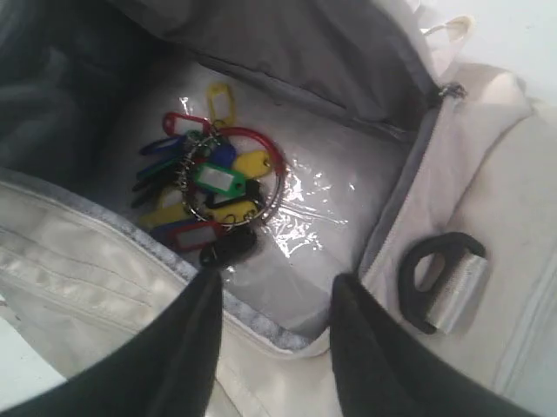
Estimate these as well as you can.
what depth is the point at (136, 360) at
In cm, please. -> Roughly 7.3 cm.
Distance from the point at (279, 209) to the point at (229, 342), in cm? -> Around 11.9 cm.
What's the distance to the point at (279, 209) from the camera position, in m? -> 0.339 m, roughly.
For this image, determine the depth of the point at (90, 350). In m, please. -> Roughly 0.288 m from the viewpoint.
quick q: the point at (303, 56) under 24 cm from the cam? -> No
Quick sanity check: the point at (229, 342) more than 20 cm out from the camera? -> Yes
